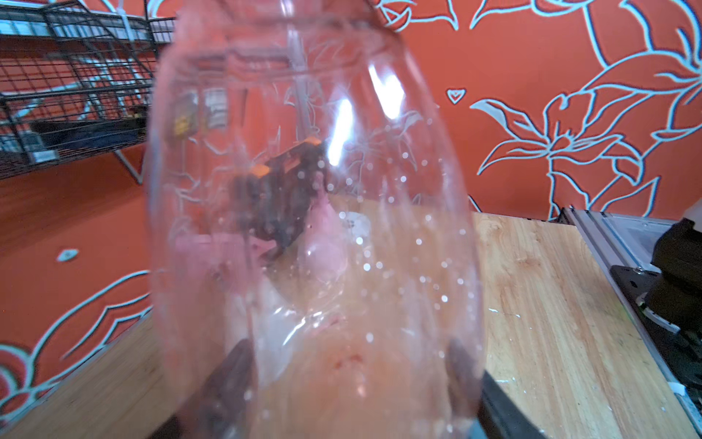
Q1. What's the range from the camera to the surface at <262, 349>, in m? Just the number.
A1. 0.143

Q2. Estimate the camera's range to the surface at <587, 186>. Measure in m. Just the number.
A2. 0.588

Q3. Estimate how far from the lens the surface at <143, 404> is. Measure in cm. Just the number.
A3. 29.4

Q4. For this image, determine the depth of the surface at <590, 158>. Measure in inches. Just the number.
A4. 22.2

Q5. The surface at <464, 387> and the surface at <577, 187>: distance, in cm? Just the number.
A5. 73.2

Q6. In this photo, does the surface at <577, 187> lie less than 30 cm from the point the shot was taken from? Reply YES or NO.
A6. NO

